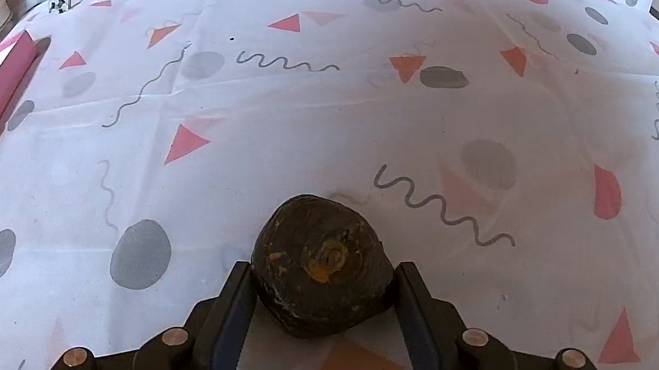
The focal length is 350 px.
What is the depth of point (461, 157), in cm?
16.1
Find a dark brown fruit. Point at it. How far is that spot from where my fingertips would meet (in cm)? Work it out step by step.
Where the fingertips would meet: at (326, 272), depth ~ 12.9 cm
Dark brown fruit: at (323, 268), depth ~ 10.9 cm
Forward = object depth - fingertip depth = 10.9 - 12.9 = -2.0 cm
Right of the fingertips ~ -0.1 cm
Down from the fingertips ~ -0.7 cm
Distance = sqrt(forward**2 + right**2 + down**2) = sqrt((-2.0)**2 + (-0.1)**2 + (-0.7)**2) = 2.1 cm
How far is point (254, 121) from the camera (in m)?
0.180
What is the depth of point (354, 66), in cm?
20.5
